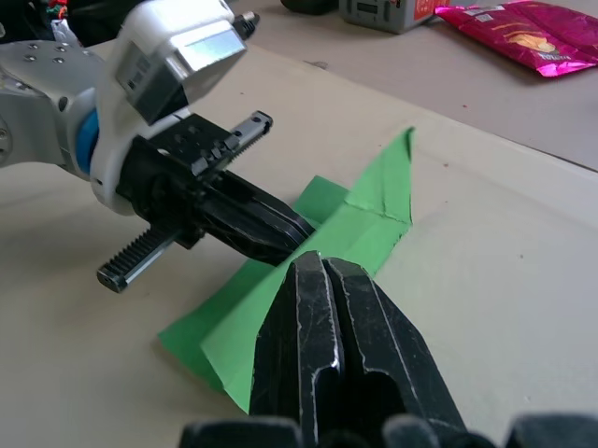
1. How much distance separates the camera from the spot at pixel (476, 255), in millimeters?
~206 mm
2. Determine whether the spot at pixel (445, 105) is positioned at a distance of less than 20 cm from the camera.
No
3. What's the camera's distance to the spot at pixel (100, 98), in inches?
~6.4 in
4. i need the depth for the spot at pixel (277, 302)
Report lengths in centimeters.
~7.4 cm
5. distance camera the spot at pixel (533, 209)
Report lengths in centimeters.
~22.0 cm
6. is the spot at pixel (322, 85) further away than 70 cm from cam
No
